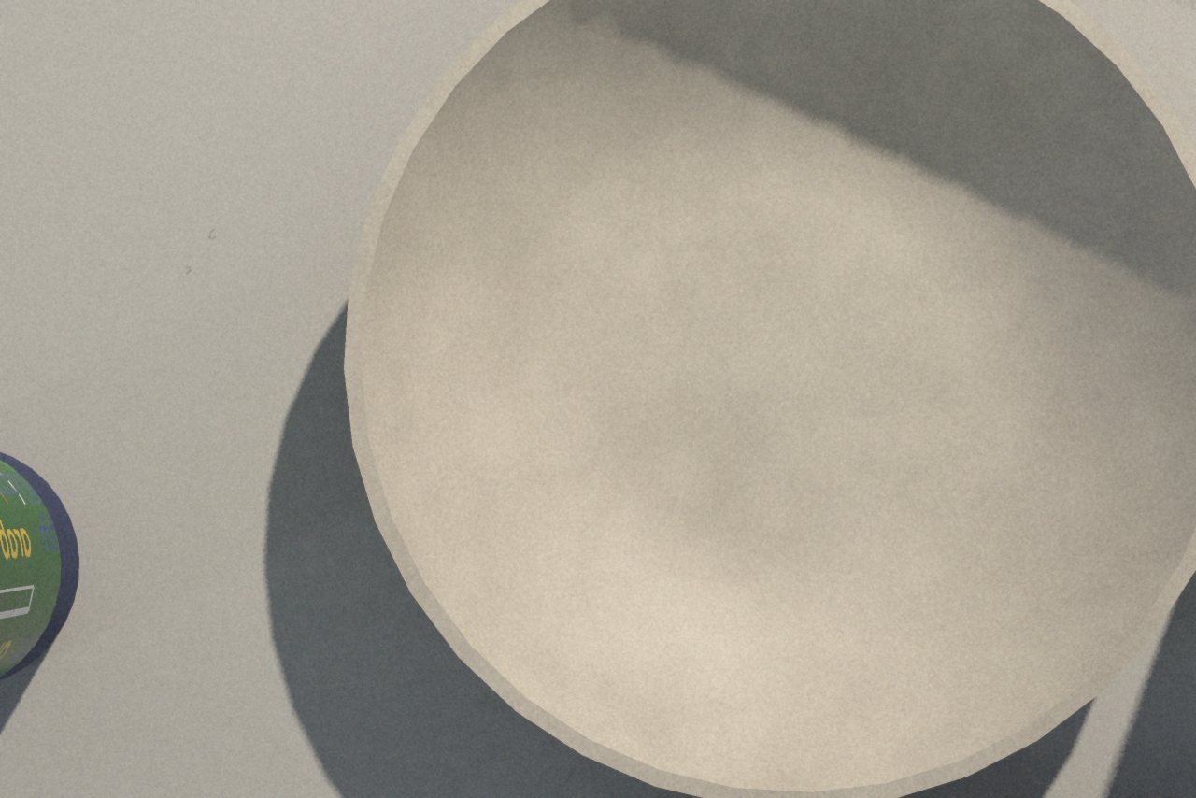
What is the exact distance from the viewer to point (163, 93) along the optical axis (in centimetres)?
42.7

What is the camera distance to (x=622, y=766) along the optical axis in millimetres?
384

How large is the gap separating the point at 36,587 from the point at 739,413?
135mm

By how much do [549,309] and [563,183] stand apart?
2.4 cm

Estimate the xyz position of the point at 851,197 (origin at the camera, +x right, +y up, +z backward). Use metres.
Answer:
(0.049, 0.039, -0.422)

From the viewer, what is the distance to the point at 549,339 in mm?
420

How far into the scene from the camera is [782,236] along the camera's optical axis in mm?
421

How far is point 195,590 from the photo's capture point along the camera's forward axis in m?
0.422

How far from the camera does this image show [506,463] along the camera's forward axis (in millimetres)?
412

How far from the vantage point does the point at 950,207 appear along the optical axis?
0.421 metres

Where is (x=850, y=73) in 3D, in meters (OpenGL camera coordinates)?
(0.048, 0.062, -0.414)

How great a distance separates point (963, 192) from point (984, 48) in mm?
29

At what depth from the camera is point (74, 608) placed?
422mm

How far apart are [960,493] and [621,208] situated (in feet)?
0.279

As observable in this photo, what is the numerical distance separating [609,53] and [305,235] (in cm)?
7.0

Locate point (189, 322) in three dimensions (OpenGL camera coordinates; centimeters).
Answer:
(-8.0, 1.5, -42.5)

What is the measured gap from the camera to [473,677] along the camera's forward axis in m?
0.421

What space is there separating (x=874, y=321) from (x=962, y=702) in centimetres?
7.5
